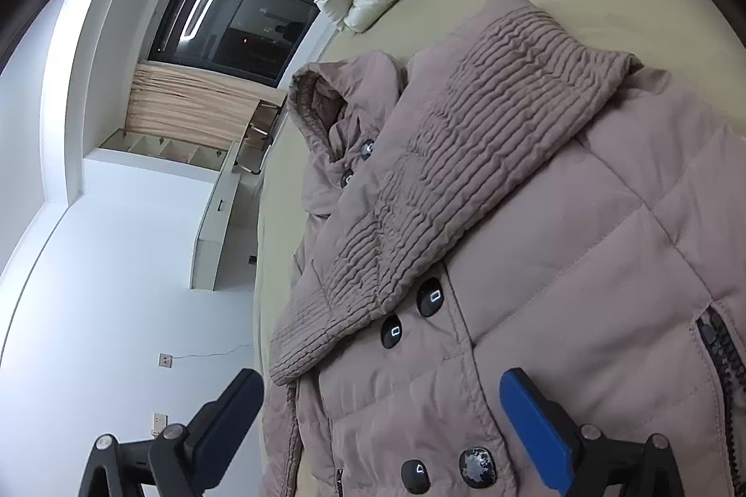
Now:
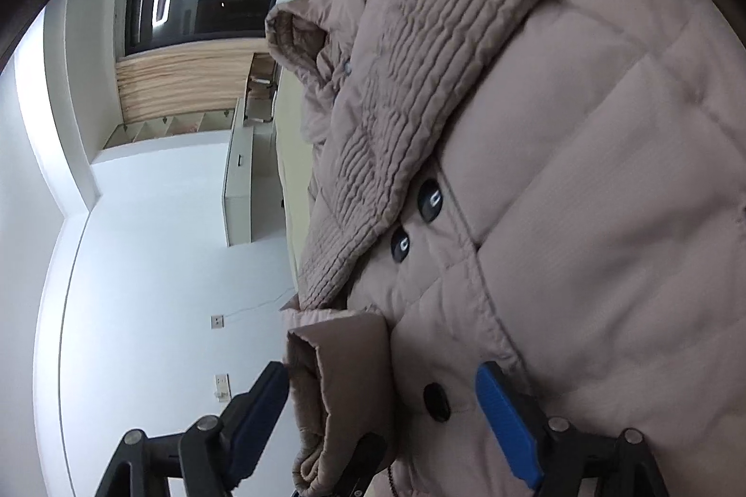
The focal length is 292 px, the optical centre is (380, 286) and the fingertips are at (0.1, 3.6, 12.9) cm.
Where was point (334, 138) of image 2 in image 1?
[342, 217]
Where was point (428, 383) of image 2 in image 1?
[408, 459]
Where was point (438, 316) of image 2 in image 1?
[429, 401]
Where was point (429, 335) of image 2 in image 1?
[417, 415]
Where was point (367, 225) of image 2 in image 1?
[364, 309]
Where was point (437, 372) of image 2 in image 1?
[420, 449]
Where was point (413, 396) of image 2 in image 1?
[389, 471]
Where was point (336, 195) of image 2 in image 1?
[332, 272]
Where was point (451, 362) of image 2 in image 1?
[437, 441]
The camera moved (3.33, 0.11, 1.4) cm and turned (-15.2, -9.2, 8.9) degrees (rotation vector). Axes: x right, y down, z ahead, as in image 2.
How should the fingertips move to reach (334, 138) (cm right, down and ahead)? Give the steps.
Match in image 1: (342, 217)
Lens distortion: too large to triangulate
Depth by eye ~ 24.8 cm
Right of the camera ~ -4.4 cm
Down from the camera ~ -14.0 cm
From the fingertips = (right, down, depth) - fingertips = (-4.4, -14.0, 24.8) - (0.1, 3.6, 12.9) = (-4.5, -17.6, 11.9) cm
Between the fingers? no
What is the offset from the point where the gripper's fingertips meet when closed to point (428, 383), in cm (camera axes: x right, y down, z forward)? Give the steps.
Match in image 1: (408, 459)
Lens distortion: too large to triangulate
Depth by eye ~ 18.3 cm
Right of the camera ~ 3.1 cm
Down from the camera ~ 6.4 cm
From the fingertips = (right, down, depth) - fingertips = (3.1, 6.4, 18.3) - (0.1, 3.6, 12.9) = (3.0, 2.8, 5.4) cm
Between the fingers? no
